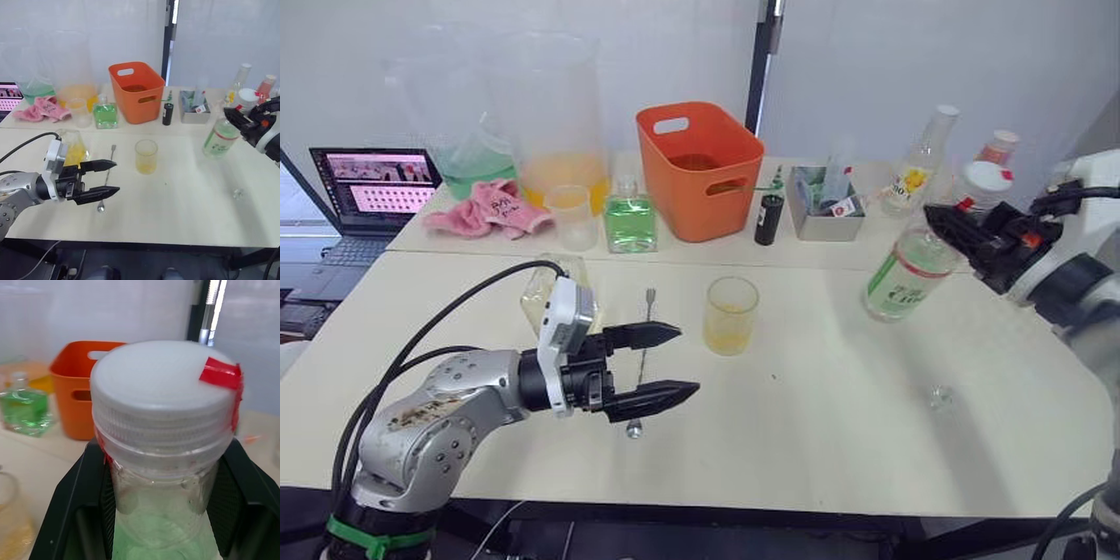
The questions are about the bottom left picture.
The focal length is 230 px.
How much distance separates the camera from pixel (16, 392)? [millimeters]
Roughly 447 millimetres
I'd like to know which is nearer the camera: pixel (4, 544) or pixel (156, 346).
Pixel (156, 346)
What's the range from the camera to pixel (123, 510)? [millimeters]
Roughly 76 millimetres
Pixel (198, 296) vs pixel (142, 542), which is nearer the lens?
Pixel (142, 542)
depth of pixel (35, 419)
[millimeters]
Roughly 457 millimetres
